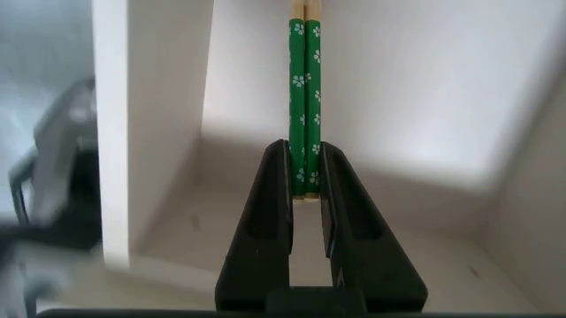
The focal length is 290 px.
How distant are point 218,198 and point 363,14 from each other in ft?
0.744

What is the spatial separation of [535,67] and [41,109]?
0.936 meters

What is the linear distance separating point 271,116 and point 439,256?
8.75 inches

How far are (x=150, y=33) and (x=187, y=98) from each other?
8.4cm

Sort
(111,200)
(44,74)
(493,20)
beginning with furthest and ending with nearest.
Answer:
(44,74) > (493,20) > (111,200)

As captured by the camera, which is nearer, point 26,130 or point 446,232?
point 446,232

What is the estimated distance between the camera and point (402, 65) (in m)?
0.268

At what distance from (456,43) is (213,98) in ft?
0.768

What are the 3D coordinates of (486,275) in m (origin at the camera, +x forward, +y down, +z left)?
(0.277, 0.112, -0.199)

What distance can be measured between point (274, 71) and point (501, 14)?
0.673ft

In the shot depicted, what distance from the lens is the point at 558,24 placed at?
0.248 metres

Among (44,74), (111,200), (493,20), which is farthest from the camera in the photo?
(44,74)

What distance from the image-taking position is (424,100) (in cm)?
27.9

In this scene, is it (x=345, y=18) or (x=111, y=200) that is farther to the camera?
(x=345, y=18)

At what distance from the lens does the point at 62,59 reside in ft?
2.177

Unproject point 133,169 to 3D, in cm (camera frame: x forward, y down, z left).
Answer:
(18.7, 0.6, 9.5)

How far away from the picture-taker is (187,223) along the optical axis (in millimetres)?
264

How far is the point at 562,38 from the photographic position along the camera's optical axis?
25.0cm

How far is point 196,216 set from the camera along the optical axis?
0.275 m

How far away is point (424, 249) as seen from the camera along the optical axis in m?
0.297

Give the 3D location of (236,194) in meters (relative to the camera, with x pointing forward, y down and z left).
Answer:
(0.321, 0.039, 0.049)

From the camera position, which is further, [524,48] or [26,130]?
[26,130]

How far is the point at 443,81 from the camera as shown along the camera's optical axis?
0.271 metres
